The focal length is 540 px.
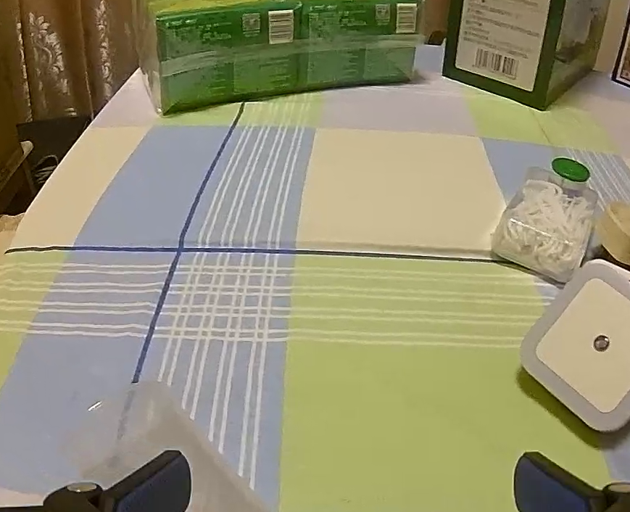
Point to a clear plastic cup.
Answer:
(213, 505)

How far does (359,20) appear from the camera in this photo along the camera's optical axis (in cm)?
49.3

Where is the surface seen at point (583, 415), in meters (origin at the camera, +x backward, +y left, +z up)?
(-0.213, -0.119, -0.069)

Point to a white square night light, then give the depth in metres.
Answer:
(600, 345), 0.221 metres

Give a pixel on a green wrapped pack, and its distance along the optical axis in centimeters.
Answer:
(281, 39), 47.6 centimeters

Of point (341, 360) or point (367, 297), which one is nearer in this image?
point (341, 360)

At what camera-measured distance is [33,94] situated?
151.7 cm

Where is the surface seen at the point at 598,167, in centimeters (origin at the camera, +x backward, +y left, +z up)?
(-44.2, -25.4, 8.8)

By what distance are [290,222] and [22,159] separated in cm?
106.8

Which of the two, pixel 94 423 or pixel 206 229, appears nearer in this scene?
pixel 94 423

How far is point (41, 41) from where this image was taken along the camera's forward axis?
4.630 feet

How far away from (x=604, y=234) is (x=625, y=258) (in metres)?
0.02

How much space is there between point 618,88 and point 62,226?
0.69 meters

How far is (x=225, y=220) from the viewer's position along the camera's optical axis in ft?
1.17

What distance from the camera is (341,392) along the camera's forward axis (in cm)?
24.6

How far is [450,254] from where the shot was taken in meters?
0.33

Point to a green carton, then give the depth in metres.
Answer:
(528,3), 0.480 metres

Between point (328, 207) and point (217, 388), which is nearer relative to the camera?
point (217, 388)

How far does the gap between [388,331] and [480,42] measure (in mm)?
401

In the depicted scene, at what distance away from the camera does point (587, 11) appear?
0.54 m

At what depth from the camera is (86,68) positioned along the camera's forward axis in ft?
4.93
